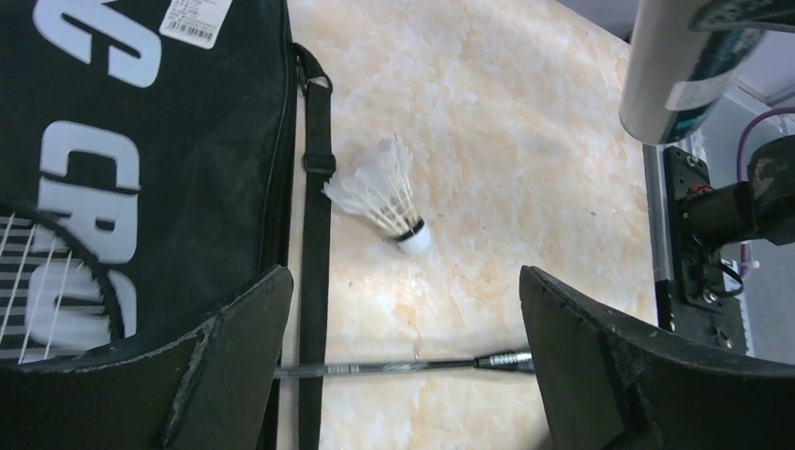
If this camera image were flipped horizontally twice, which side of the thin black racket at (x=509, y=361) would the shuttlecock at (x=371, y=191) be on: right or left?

left

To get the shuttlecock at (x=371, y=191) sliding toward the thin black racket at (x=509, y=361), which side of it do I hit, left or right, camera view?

left

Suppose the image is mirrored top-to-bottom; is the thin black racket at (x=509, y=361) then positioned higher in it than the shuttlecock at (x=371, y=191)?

yes

